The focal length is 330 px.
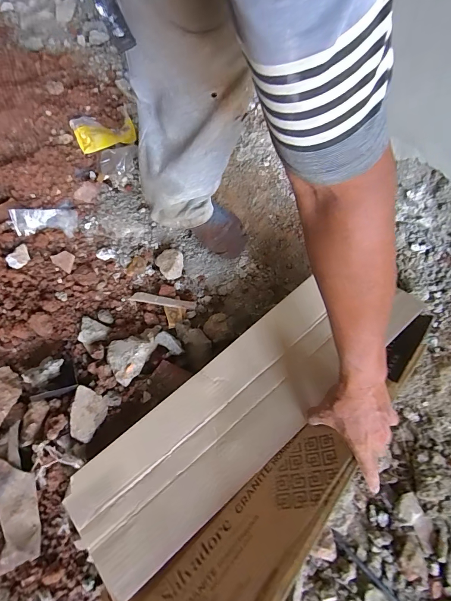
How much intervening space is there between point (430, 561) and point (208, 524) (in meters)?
0.33

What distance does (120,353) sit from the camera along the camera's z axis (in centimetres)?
58.7

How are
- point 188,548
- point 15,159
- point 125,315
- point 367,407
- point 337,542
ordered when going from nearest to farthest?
point 367,407, point 188,548, point 337,542, point 125,315, point 15,159

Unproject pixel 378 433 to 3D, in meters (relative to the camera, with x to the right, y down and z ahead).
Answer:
(0.187, 0.163, 0.407)

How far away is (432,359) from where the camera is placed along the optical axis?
629mm

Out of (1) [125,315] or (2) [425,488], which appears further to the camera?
(1) [125,315]

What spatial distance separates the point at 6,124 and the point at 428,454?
1.13 m

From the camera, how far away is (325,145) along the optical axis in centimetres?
22.9

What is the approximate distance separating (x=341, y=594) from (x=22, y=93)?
1.20m

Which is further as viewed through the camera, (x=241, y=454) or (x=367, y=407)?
(x=241, y=454)

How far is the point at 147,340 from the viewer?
24.19 inches

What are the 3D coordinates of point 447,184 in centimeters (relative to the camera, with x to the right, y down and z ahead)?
(43.2, -22.5, 64.8)

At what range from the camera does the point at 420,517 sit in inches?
19.44

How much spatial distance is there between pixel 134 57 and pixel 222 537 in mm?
639

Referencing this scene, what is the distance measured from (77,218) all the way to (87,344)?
301 mm

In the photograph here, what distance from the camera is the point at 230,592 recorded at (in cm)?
38.8

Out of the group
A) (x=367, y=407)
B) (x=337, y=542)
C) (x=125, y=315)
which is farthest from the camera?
(x=125, y=315)

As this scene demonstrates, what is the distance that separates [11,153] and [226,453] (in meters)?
0.84

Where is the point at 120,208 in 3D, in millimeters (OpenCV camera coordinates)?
(-240, -210, 761)

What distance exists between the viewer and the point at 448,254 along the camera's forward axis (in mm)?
707

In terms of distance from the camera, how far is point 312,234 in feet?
1.00

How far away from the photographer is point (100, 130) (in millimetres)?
803

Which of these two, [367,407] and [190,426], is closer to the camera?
[367,407]
